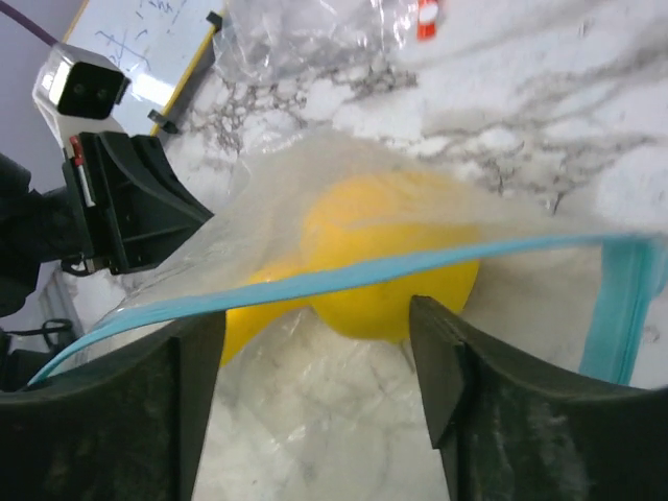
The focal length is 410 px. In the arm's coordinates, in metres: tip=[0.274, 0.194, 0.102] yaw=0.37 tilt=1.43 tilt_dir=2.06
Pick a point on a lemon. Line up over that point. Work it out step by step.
Lemon: at (358, 223)
Spot straight below the gripper: (372, 327)
Offset right in the picture ≈ 0.007 m, ignoring height (the point only appears left of the landing spot because of the viewpoint)
Offset up in the picture ≈ 0.040 m
Picture right, in the arm's axes = (cos(yaw), sin(yaw)) = (cos(0.37), sin(0.37)) = (0.932, 0.362)
Picture up, in the arm's axes = (-sin(yaw), cos(yaw)) = (-0.362, 0.932)
Move = offset right × picture right + offset up × picture up = 0.007 × (0.932, 0.362) + 0.040 × (-0.362, 0.932) = (-0.008, 0.040) m
Target = tip + move = (0.274, 0.194) + (-0.008, 0.040) = (0.266, 0.234) m
Distance to move = √((-0.008)² + 0.040²) = 0.041 m
Already lined up (within 0.02 m)? 0.041 ≥ 0.02, so no
